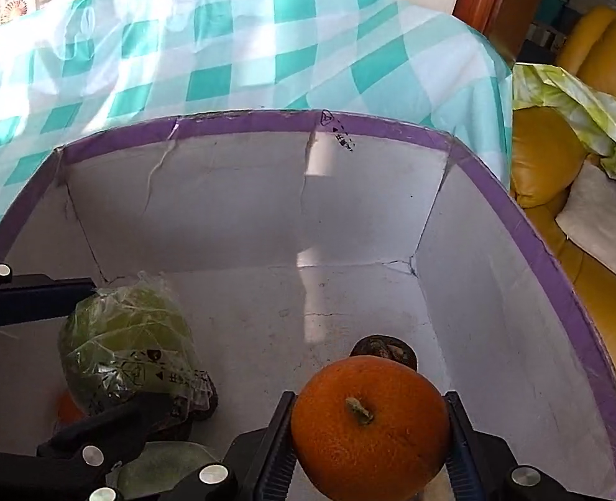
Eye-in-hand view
Quick one: depth of the purple-rimmed box located at (554, 269) in cm?
Roughly 14.3 centimetres.

Pixel (237, 86) is how far from the camera in cm?
Roughly 44.4 centimetres.

Which one's further back, pixel (534, 106) or pixel (552, 35)?
Pixel (552, 35).

Of the two, pixel (585, 106) and pixel (500, 117), which one is farther back?
Pixel (585, 106).

How far into the scene is pixel (209, 349), counting from the camera in cm?
Roughly 23.1 centimetres.

